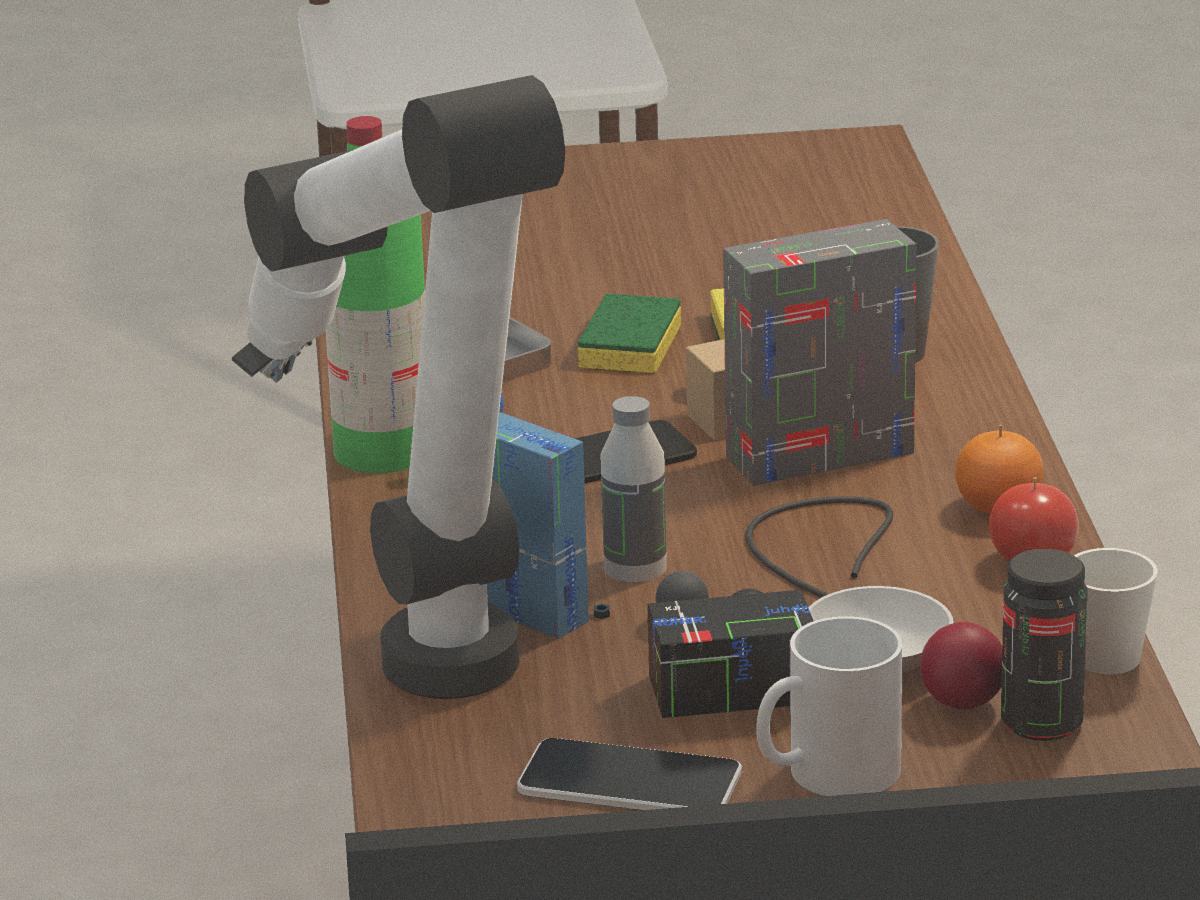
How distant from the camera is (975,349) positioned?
11.409 ft

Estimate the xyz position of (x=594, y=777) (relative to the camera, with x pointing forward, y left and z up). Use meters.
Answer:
(2.797, 0.004, -0.244)

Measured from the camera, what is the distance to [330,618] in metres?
4.386

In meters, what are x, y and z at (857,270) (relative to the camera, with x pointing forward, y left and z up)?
(3.188, -0.219, 0.152)

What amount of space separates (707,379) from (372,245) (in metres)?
0.420

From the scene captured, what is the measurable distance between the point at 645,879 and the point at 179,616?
232.0 centimetres

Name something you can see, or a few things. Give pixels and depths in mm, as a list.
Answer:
- box (722, 650): 2868 mm
- ball (962, 665): 2848 mm

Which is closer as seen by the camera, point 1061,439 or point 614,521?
point 614,521

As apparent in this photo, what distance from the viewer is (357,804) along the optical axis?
278.7cm

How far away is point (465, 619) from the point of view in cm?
291.8

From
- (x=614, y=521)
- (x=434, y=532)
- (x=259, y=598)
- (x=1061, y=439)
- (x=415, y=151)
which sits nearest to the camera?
(x=415, y=151)

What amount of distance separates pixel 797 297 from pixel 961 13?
10.169 feet

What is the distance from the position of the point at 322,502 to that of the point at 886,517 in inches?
62.90

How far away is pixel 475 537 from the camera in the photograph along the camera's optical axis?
113.58 inches

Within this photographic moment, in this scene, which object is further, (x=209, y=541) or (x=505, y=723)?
(x=209, y=541)

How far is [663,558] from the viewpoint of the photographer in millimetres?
3095

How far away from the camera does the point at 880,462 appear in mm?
3273

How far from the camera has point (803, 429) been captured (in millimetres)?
3234
